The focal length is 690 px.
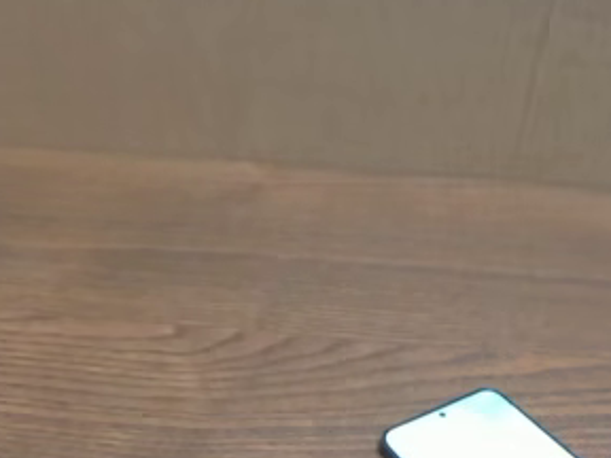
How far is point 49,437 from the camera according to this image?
0.318 m

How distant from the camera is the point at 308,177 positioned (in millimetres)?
602

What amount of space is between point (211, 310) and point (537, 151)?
34.4cm

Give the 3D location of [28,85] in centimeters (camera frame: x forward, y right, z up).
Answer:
(60.6, -24.6, 12.7)

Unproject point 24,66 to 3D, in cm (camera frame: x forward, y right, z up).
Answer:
(59.9, -24.7, 14.2)

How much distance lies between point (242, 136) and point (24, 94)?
19.9cm

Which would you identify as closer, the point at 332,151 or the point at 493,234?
the point at 493,234

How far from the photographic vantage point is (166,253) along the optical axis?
0.474m

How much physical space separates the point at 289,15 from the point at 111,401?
0.356m

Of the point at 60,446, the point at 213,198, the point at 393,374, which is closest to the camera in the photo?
the point at 60,446

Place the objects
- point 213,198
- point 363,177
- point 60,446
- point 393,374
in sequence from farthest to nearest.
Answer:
point 363,177
point 213,198
point 393,374
point 60,446

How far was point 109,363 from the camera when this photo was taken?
36.9 centimetres

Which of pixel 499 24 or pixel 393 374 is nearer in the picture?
pixel 393 374

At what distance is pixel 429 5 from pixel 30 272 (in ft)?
1.201

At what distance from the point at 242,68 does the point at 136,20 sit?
0.317 feet

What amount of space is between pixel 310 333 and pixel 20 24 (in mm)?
385

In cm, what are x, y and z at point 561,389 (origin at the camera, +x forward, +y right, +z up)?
(37.4, 13.8, -8.7)

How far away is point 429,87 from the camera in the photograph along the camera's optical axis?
59.0 cm

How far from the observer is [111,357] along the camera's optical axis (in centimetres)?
37.3

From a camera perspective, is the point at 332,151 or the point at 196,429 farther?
the point at 332,151

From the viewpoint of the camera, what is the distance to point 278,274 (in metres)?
0.460

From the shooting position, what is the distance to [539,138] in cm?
60.6

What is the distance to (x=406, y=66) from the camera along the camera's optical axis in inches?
22.98
